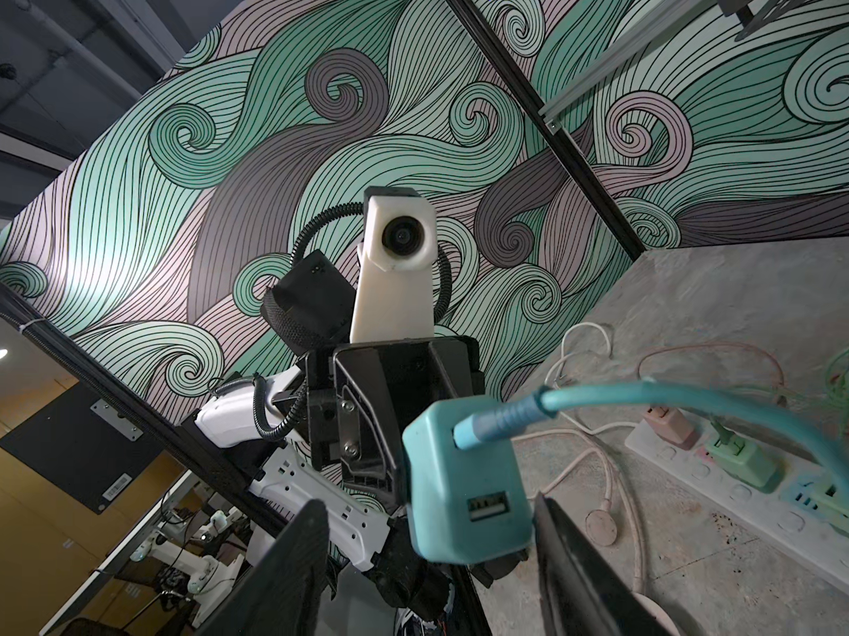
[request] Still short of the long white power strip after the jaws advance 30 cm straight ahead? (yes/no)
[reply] no
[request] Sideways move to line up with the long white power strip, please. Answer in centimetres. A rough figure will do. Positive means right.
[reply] 32
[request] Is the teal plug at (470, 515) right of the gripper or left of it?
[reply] right
